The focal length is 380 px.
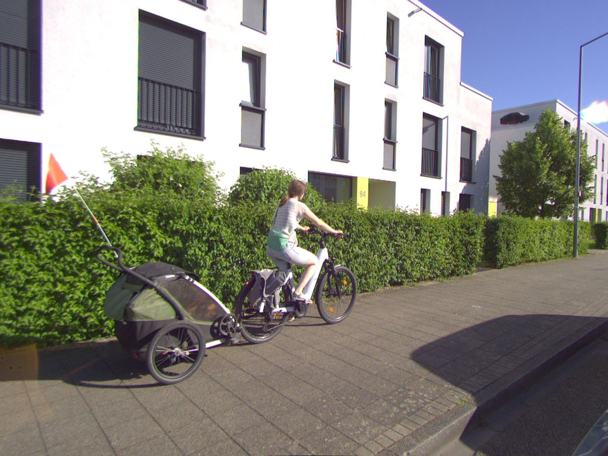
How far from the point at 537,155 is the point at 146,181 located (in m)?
16.5

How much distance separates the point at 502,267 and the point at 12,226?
1146 centimetres

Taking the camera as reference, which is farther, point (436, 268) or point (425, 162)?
point (425, 162)

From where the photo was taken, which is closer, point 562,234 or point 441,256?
point 441,256

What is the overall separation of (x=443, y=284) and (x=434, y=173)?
27.6 ft

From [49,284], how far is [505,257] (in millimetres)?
11093

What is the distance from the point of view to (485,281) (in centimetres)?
827

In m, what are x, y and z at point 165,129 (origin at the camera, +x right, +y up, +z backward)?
(-3.02, 2.08, -8.33)

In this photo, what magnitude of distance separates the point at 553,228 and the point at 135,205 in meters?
14.3

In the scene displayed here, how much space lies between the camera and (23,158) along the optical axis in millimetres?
6765

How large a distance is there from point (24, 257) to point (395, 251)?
6004 millimetres

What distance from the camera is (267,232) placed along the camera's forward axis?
4.09 meters

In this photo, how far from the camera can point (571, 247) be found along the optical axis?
580 inches

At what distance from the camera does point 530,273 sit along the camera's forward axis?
9.59m

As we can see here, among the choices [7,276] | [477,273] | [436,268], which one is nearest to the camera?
[7,276]

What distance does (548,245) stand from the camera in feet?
43.2

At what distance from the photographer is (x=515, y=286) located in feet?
25.7

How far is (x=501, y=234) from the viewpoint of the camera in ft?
35.2

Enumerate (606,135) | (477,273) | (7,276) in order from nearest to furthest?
(7,276)
(477,273)
(606,135)

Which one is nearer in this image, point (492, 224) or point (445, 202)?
point (492, 224)

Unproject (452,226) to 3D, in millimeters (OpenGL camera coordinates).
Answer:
(3515, 39, -8792)

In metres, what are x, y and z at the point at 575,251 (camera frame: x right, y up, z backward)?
(11.97, -0.99, -16.24)

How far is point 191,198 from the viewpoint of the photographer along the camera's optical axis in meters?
5.62
